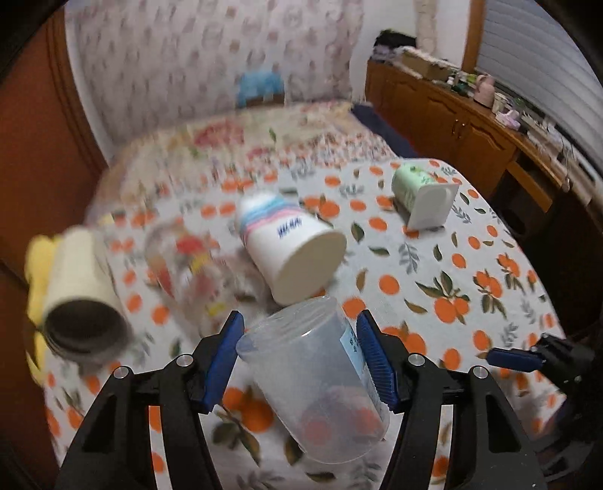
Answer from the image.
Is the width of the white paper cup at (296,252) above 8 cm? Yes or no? no
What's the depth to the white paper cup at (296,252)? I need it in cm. about 14.9 cm
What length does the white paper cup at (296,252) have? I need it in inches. about 3.7 in
